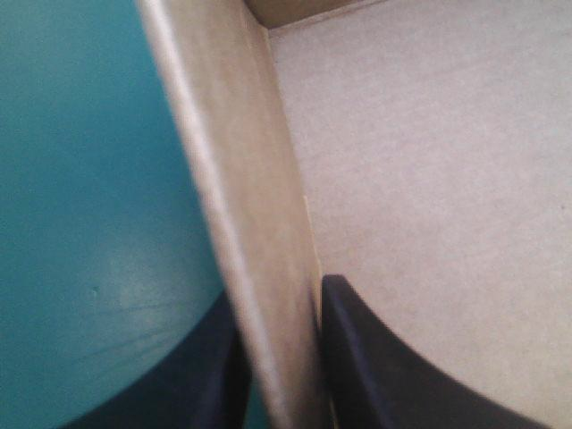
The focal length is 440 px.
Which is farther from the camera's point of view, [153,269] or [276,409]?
[153,269]

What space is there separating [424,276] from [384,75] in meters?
0.068

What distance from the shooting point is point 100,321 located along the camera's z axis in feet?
0.590

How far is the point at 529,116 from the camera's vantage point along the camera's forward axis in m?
0.142

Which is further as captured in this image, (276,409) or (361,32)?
(361,32)

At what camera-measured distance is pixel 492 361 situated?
0.147 metres

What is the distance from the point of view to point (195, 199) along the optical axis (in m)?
0.169

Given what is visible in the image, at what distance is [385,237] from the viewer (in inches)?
5.84

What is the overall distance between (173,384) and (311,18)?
118mm

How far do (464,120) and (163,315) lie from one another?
0.133 m

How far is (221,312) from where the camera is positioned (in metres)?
0.096

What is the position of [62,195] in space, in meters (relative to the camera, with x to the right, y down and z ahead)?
(-0.086, 0.001, 0.173)

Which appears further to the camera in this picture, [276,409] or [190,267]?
[190,267]

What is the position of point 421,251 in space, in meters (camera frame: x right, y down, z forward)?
(0.046, 0.020, 0.148)

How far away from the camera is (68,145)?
170mm

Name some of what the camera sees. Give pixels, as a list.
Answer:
- wall [237,179]

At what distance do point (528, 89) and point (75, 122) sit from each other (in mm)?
159

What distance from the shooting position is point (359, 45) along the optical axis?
0.145 metres
